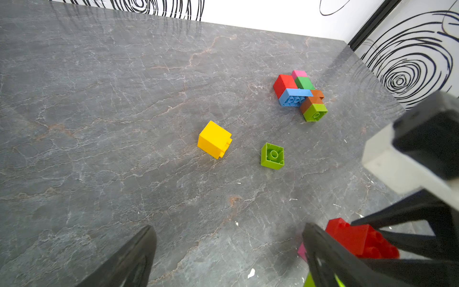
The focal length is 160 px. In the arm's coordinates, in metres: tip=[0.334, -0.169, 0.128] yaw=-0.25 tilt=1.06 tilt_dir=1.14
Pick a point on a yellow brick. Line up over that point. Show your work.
Yellow brick: at (214, 140)
Where the gripper would land: (198, 244)
Gap right in the image ≈ 0.007 m
Gap up in the image ≈ 0.119 m
Image right, in the arm's axes = (cos(yaw), sin(yaw)) = (cos(-0.25), sin(-0.25)) = (0.969, -0.247)
Image up, in the arm's axes = (-sin(yaw), cos(yaw)) = (0.247, 0.969)
Move = gap right × image right + gap up × image up = 0.007 × (0.969, -0.247) + 0.119 × (0.247, 0.969) = (0.036, 0.114) m
Goal = tip + move = (0.334, -0.169) + (0.036, 0.114) = (0.370, -0.055) m
Distance to move = √(0.036² + 0.114²) = 0.120 m
Lined up before the move (within 0.02 m)? 0.120 ≥ 0.02, so no
